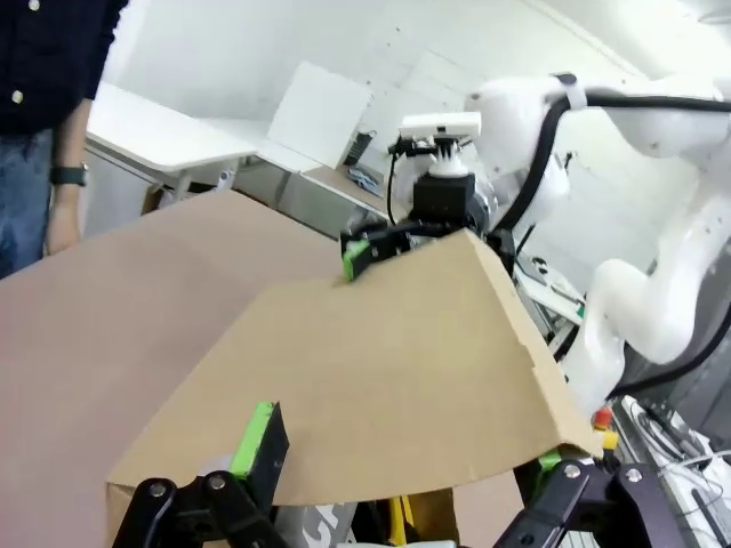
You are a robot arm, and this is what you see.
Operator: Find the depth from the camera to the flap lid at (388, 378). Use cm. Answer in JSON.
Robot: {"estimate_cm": 18.7}
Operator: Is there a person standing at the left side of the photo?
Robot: Yes, partly in view.
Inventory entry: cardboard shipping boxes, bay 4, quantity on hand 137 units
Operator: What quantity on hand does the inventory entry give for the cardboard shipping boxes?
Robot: 137 units
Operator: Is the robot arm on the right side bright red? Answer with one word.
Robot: No
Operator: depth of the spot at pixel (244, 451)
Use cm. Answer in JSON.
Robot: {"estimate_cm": 10.9}
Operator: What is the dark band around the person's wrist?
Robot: A wristwatch
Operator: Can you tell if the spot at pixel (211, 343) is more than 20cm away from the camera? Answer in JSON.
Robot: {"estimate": true}
